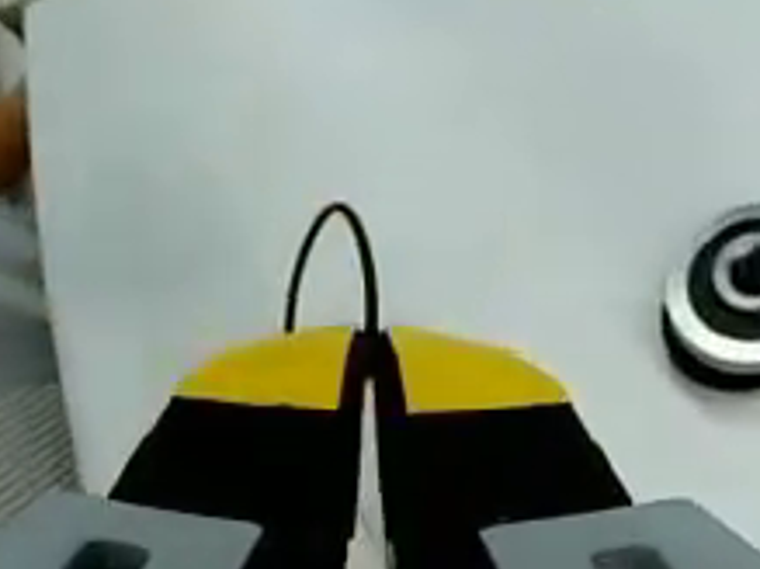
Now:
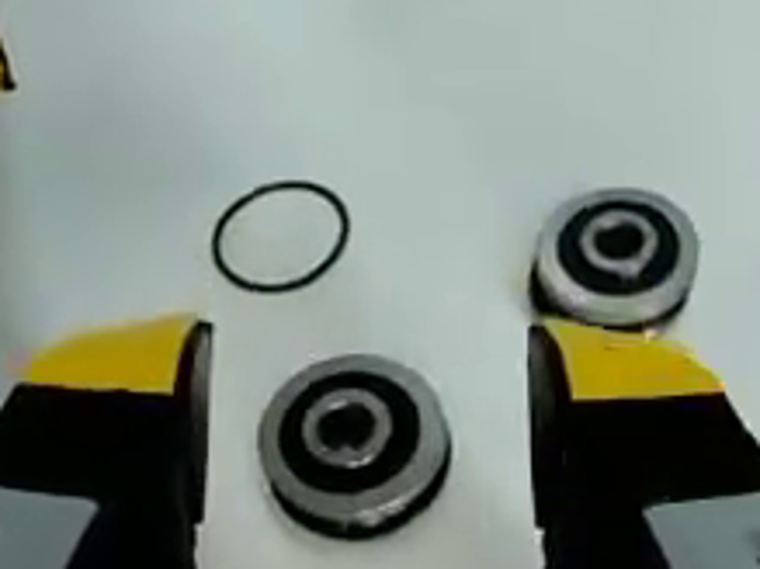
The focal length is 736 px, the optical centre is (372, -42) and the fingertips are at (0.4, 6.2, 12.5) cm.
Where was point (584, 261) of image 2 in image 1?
[720, 303]
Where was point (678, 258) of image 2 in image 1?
out of view
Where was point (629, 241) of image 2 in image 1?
out of view
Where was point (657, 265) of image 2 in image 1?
out of view
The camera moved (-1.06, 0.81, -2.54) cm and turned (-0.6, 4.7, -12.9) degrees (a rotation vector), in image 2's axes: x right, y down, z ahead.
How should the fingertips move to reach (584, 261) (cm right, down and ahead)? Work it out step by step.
Match in image 1: (720, 303)
Lens distortion: too large to triangulate
Depth by eye ≈ 16.3 cm
Right of the camera ≈ 5.2 cm
Down from the camera ≈ 7.4 cm
From the fingertips = (right, down, depth) − fingertips = (5.2, 7.4, 16.3) − (0.4, 6.2, 12.5) = (4.8, 1.2, 3.8) cm
If I closed now, would that point be between the fingertips? no
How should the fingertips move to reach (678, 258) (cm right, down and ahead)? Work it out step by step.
Match in image 1: out of view, so can't triangulate
Depth by eye ≈ 15.9 cm
Right of the camera ≈ 7.5 cm
Down from the camera ≈ 7.4 cm
From the fingertips = (right, down, depth) − fingertips = (7.5, 7.4, 15.9) − (0.4, 6.2, 12.5) = (7.1, 1.2, 3.4) cm
If I closed now, would that point be between the fingertips? no
